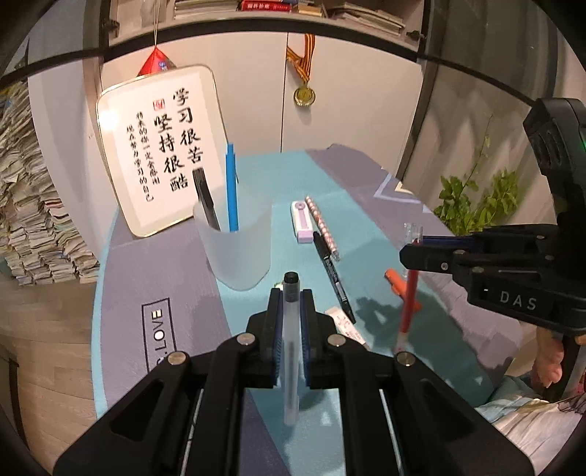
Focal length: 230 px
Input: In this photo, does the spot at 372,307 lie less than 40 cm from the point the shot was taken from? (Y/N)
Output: Y
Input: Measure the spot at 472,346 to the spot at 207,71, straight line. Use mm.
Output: 546 mm
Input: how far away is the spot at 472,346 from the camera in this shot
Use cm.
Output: 19.2 cm
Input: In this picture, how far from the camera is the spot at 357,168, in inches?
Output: 18.4 in
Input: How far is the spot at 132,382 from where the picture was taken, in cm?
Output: 14.7 cm
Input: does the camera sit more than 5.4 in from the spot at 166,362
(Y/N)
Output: N
